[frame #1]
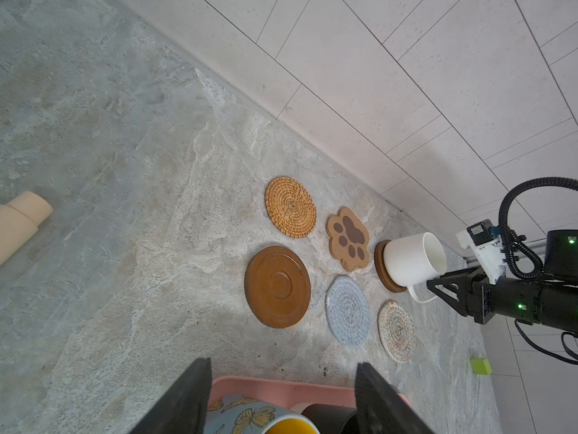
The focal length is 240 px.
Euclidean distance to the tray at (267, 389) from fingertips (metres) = 0.244
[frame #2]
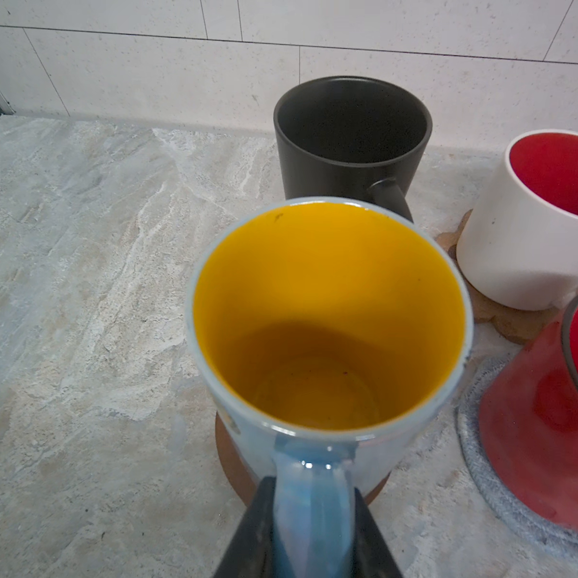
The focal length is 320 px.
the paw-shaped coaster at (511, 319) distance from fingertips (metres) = 0.211
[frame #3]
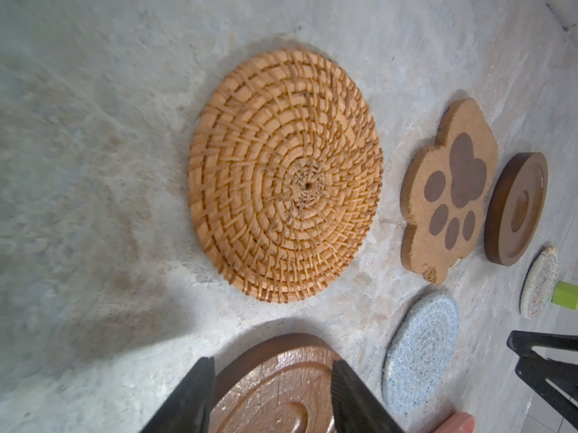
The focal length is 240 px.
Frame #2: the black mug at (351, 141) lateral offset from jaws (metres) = 0.037 right
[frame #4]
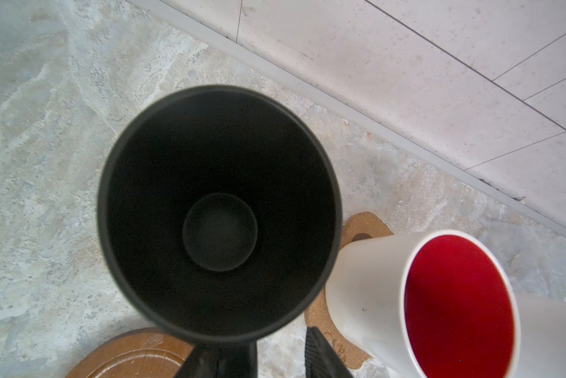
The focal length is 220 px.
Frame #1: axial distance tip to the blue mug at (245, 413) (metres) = 0.059
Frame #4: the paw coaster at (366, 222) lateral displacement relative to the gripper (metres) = 0.103 right
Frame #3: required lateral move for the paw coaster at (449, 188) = right
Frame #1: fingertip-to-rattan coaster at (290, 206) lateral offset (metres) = 0.016 right
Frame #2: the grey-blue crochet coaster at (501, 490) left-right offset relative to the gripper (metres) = 0.112 right
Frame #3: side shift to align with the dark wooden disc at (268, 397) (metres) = 0.002 left
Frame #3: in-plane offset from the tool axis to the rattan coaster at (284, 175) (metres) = 0.006 right, 0.059 up
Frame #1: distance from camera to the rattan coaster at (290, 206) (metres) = 0.421
